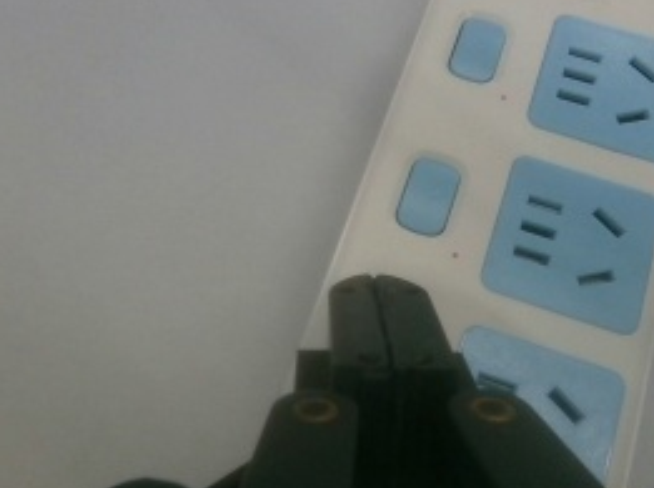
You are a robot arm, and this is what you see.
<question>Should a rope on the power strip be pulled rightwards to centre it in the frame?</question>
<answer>no</answer>
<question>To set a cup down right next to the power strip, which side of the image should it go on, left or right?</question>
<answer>right</answer>
